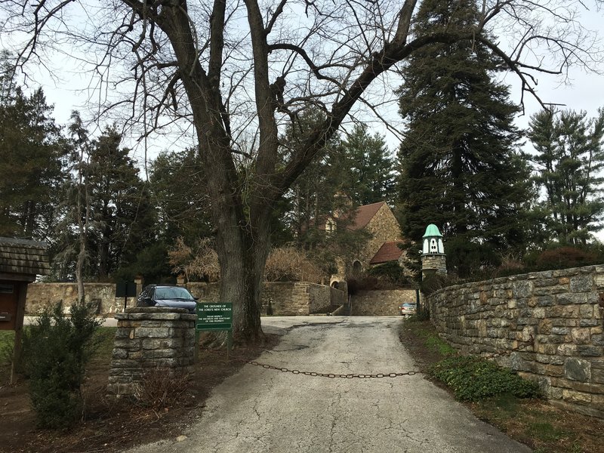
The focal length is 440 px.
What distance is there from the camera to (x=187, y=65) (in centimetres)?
1008

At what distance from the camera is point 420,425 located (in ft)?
17.7

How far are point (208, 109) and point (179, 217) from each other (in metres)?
3.44

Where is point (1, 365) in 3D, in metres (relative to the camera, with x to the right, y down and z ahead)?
(-6.14, 2.85, 8.95)

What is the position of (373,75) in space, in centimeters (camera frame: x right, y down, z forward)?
(159, -336, 972)

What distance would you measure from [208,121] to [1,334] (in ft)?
30.3

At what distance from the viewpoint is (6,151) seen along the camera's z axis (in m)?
30.4

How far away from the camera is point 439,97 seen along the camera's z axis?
23906 mm

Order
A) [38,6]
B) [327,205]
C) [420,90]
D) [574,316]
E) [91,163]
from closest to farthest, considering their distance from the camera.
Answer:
[574,316] < [38,6] < [420,90] < [91,163] < [327,205]

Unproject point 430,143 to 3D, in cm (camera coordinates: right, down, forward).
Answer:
(325, -211, 1105)

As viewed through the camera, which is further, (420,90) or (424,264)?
(420,90)

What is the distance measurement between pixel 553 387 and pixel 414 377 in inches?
93.0

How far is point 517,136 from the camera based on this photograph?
79.2 ft

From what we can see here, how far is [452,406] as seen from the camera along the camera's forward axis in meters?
6.17

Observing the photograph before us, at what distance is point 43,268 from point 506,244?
71.4 feet

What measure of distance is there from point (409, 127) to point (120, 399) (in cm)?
1245

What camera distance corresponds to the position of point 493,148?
2331cm

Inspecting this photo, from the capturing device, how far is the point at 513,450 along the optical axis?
466 centimetres

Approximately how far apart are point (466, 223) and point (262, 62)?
16.4 metres

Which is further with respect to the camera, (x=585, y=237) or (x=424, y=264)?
(x=585, y=237)

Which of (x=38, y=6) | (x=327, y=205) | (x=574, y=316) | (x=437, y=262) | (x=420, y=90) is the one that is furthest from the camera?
(x=327, y=205)

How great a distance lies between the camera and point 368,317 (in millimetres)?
21875

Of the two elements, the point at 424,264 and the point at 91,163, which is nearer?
the point at 424,264
